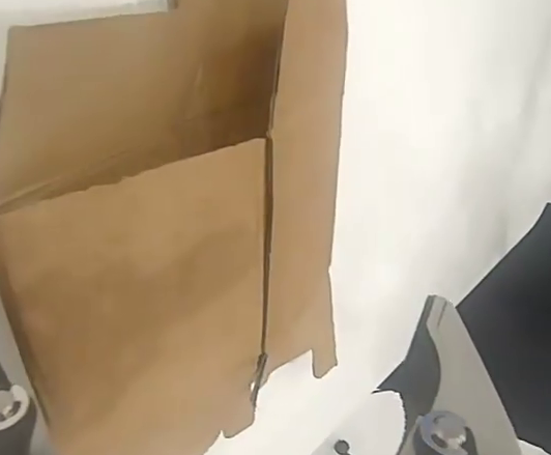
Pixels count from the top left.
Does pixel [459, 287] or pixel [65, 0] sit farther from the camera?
Pixel [459, 287]
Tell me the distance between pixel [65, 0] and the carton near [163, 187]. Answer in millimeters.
~52 mm
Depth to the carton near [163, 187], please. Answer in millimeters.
~129 mm
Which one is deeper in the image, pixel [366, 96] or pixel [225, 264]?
Pixel [366, 96]
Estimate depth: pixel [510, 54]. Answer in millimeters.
~351 mm
